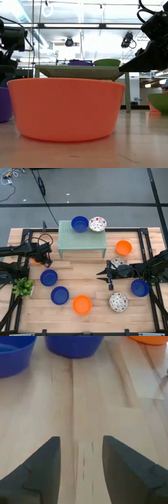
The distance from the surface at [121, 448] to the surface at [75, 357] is 0.304m.
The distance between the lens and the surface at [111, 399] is 0.312m.
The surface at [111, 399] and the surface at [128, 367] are 0.102m apart.
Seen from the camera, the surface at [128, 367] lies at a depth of 0.383m.
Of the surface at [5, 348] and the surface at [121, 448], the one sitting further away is the surface at [5, 348].
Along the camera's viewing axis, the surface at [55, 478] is 0.074m out.
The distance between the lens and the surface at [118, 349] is 0.424m.
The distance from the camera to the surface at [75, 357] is 0.372m.
